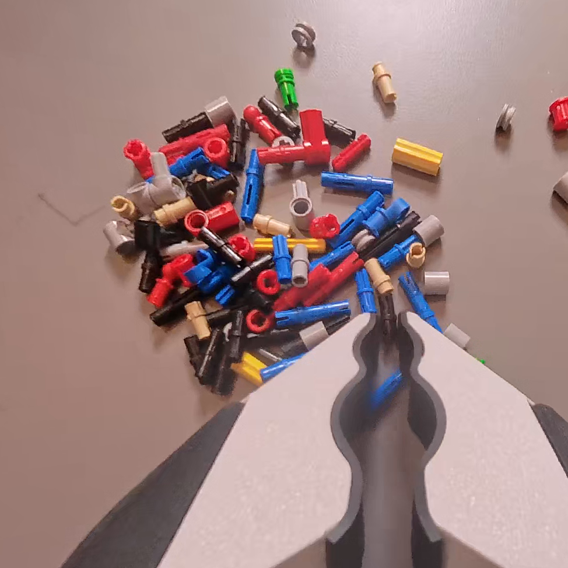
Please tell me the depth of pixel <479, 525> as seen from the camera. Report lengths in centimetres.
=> 6.1 cm
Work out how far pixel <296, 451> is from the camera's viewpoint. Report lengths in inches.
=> 3.2 in
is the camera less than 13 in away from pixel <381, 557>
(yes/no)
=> yes
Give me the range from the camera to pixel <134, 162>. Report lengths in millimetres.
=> 177 mm
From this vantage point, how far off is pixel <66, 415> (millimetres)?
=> 165 mm
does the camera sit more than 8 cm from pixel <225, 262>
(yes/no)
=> yes
